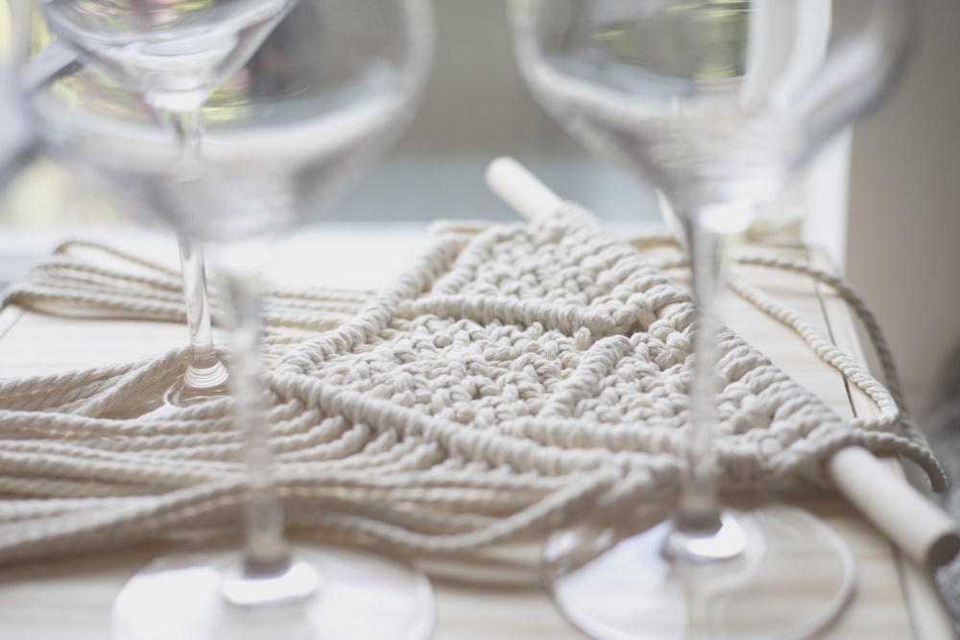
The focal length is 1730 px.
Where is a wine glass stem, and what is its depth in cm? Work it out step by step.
Pixel: (703, 388)
Opposite edges: (697, 212), (697, 534)
Size in the image = 534 − 212 = 322 px
True size ≈ 9.3 cm
Depth = focal length × true size / size in the image = 1730 × 9.3 / 322 = 50.0 cm
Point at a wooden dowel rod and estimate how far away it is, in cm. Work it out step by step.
Pixel: (521, 189)
Opposite edges: (488, 165), (553, 211)
Size in the image = √((553 − 488)² + (211 − 165)²) = 80 px
True size ≈ 3.4 cm
Depth = focal length × true size / size in the image = 1730 × 3.4 / 80 = 73.5 cm
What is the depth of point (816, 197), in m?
0.954
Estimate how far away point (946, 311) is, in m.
0.914
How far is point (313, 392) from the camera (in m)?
0.550
